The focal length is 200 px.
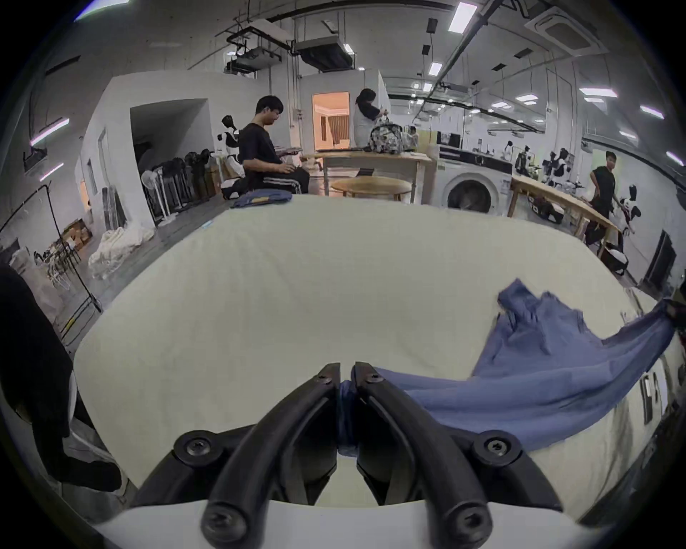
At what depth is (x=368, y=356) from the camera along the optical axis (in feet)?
0.956

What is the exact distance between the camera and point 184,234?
7.644ft

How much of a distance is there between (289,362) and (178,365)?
0.204 m

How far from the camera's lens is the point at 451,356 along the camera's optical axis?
0.923 ft

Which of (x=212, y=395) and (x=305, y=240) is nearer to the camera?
(x=212, y=395)

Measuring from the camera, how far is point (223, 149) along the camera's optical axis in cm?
263.2

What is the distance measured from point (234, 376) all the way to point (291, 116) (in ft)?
21.013

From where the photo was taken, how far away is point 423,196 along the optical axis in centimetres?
146.1

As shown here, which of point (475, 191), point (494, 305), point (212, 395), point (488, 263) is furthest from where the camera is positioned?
point (475, 191)

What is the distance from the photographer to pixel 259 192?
3.001 ft

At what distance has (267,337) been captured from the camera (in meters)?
0.314

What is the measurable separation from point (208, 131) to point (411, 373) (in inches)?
209.04

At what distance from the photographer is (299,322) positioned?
341mm

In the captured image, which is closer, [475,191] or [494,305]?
[494,305]

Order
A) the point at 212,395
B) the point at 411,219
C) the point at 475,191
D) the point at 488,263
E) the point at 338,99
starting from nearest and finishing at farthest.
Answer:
the point at 212,395
the point at 488,263
the point at 411,219
the point at 475,191
the point at 338,99

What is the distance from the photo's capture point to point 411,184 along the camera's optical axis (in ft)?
5.098

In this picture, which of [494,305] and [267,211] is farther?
[267,211]

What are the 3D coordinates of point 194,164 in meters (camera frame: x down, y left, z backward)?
(-2.306, 3.097, -3.094)

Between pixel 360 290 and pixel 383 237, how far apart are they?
0.808 feet

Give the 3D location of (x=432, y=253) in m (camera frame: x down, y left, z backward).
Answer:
(-0.060, -0.244, -0.519)

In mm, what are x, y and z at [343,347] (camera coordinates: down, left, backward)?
(113, -1, -304)

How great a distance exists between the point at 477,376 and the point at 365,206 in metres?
0.732

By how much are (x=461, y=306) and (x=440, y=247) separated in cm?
23.5
